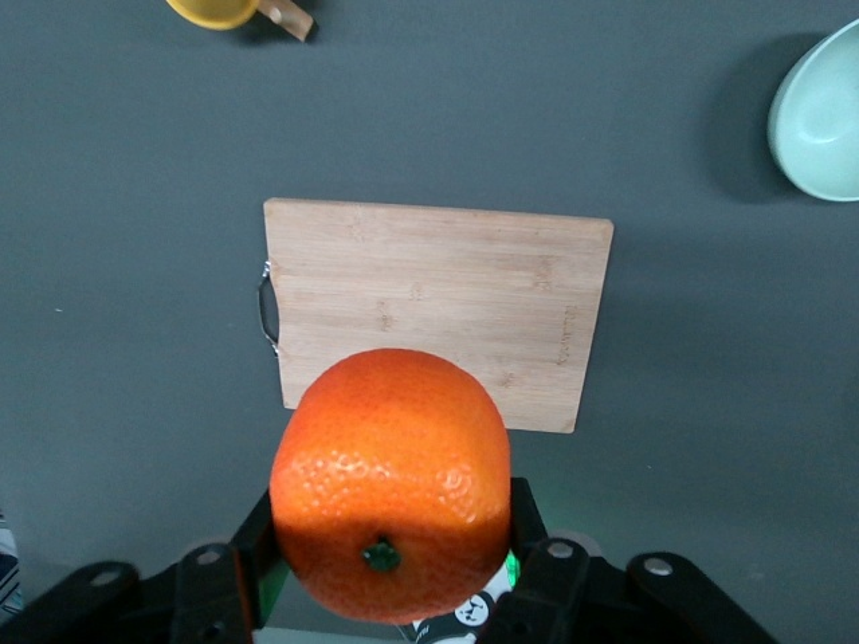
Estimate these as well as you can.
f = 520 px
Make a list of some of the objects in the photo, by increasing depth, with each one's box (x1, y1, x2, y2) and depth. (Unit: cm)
- light green bowl: [768, 20, 859, 201]; 43.0 cm
- wooden cutting board: [264, 199, 613, 432]; 51.6 cm

